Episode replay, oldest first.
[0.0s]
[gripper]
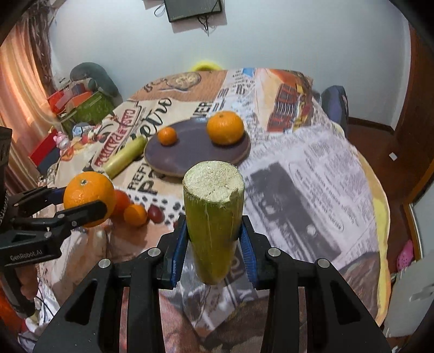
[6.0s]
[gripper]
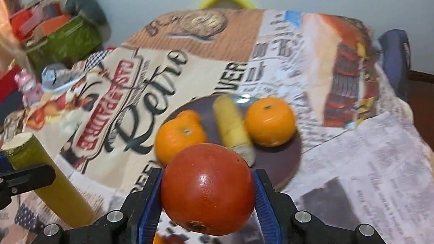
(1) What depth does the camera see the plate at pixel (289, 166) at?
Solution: 0.246 m.
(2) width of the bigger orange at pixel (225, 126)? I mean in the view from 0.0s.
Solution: 0.065 m.
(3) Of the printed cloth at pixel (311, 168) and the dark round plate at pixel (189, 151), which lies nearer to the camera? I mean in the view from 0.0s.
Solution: The printed cloth.
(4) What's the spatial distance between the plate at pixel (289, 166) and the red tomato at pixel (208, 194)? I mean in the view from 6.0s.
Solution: 0.184 m.
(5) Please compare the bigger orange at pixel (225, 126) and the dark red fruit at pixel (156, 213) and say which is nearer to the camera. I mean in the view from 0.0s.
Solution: The dark red fruit.
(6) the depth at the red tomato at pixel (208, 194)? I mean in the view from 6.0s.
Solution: 0.090 m.
